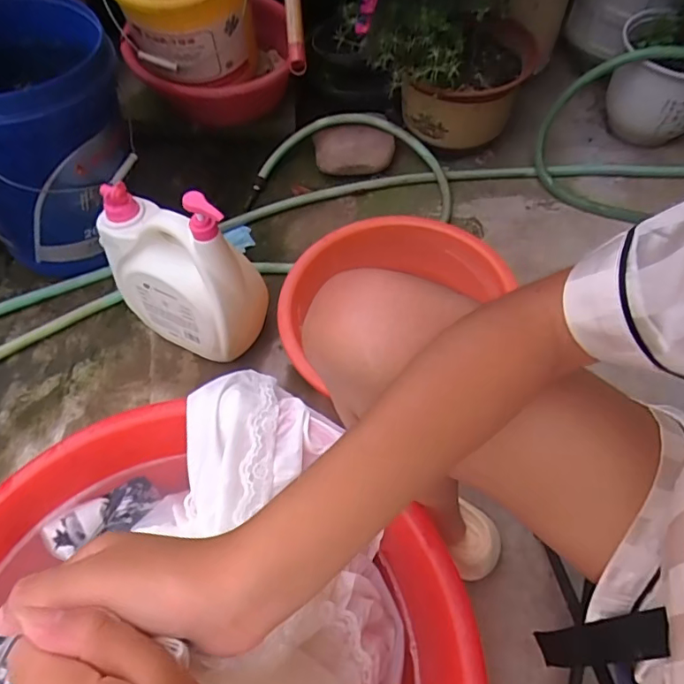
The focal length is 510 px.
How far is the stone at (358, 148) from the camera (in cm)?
109.0
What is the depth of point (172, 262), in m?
0.721
